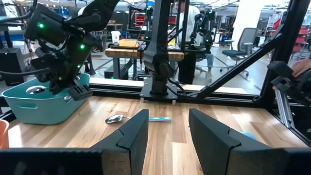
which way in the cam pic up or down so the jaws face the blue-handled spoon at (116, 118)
down
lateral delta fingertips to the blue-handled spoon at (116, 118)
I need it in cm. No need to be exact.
left: 12
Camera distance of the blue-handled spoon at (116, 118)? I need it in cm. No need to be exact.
42
